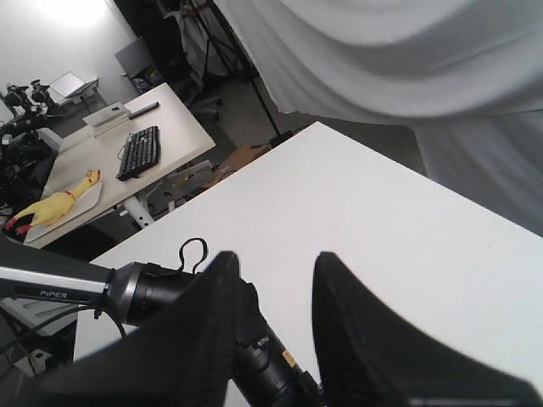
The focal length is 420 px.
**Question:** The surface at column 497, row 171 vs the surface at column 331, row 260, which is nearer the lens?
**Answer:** the surface at column 331, row 260

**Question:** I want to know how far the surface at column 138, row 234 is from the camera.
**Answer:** 3.4 feet

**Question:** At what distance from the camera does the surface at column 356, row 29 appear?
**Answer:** 4.4 feet

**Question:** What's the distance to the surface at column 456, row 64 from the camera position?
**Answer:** 3.8 feet

